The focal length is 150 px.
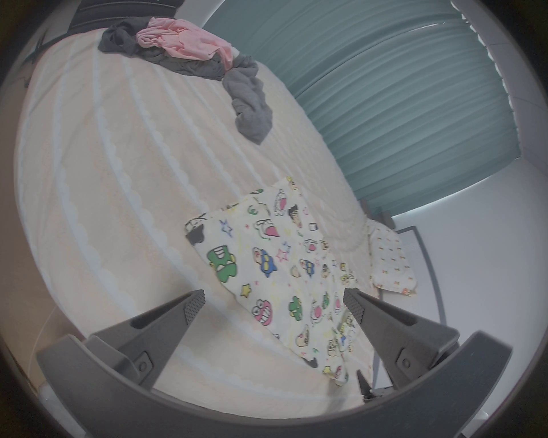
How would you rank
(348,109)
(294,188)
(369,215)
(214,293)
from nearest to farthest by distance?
1. (214,293)
2. (294,188)
3. (348,109)
4. (369,215)

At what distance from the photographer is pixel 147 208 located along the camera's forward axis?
150 millimetres

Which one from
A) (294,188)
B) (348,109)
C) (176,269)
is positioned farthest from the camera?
(348,109)

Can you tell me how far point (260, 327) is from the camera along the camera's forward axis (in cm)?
20.2

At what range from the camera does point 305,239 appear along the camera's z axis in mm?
370

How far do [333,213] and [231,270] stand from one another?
1.729 ft

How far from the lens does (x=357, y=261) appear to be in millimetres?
661

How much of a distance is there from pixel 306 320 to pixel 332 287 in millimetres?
176

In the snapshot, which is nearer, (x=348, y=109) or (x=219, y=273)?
(x=219, y=273)

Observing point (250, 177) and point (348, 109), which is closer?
point (250, 177)

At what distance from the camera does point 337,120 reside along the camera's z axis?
1.19m

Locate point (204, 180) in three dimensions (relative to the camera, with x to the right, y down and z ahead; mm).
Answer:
(-112, -63, 224)

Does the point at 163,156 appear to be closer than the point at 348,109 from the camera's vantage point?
Yes

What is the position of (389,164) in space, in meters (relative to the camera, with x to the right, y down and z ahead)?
(1.181, -0.555, 1.210)

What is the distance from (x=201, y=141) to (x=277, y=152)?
0.817 ft

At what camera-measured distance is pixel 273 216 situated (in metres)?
0.31

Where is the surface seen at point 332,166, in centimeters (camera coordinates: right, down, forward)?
(41.2, -36.3, 95.3)

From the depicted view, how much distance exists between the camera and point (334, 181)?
0.84 m

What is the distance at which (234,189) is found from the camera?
10.42 inches

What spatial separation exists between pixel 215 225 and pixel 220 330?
0.14 meters

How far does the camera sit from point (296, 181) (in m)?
0.45

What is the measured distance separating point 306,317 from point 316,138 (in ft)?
3.40

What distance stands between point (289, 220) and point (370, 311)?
0.30 m
